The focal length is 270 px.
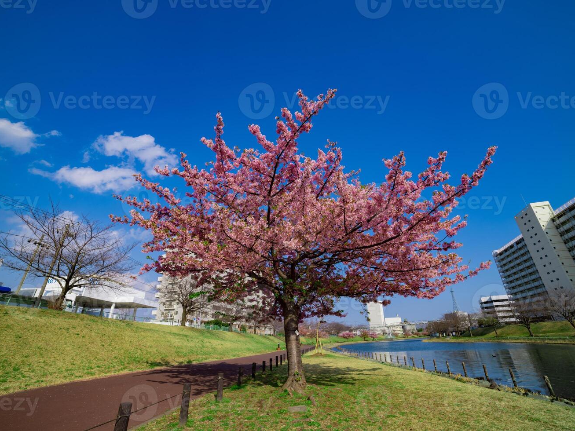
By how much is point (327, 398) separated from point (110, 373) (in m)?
12.7

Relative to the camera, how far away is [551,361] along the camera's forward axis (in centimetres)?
2597

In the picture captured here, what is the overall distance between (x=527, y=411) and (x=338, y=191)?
9.47 m

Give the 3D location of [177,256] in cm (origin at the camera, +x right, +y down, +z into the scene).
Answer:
(-406, 150, 979)

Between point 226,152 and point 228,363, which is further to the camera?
point 228,363

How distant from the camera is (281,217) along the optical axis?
11.2m

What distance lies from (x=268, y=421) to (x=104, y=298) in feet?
146

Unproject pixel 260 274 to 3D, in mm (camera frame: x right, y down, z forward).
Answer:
(-1138, 2477, 11193)

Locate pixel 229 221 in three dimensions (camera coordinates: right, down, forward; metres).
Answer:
(-2.06, 0.21, 9.40)

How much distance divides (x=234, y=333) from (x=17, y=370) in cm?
3946

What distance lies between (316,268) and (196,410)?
704 cm

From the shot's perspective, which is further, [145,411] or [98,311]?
[98,311]

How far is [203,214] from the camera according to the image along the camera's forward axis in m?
11.6

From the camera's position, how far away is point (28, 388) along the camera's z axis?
10776 millimetres

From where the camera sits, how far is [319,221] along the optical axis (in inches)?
363

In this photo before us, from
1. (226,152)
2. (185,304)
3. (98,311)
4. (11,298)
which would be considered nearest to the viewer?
(226,152)

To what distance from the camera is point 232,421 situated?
7286 mm

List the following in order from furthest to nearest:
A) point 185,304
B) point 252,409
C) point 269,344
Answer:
point 269,344 > point 185,304 > point 252,409

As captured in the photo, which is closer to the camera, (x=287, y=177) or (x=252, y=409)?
(x=252, y=409)

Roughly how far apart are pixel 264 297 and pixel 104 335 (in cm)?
1437

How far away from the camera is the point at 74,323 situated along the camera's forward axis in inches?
749

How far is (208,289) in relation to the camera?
37.9ft

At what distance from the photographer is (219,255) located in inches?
360
